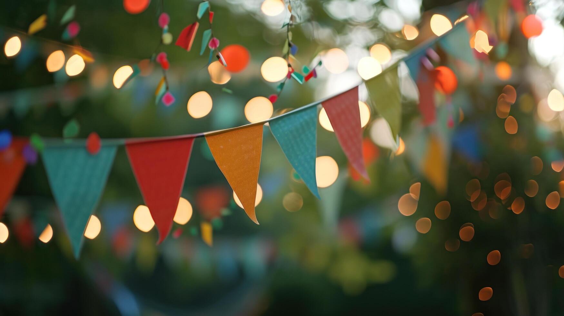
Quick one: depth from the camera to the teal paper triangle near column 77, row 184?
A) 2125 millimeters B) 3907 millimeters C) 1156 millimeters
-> C
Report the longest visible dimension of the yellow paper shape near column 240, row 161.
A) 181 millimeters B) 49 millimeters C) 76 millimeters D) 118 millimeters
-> A
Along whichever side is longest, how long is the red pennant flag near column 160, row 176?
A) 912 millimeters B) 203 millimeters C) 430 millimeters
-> B
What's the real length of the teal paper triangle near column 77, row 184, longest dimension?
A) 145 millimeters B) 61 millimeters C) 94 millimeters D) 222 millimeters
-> D
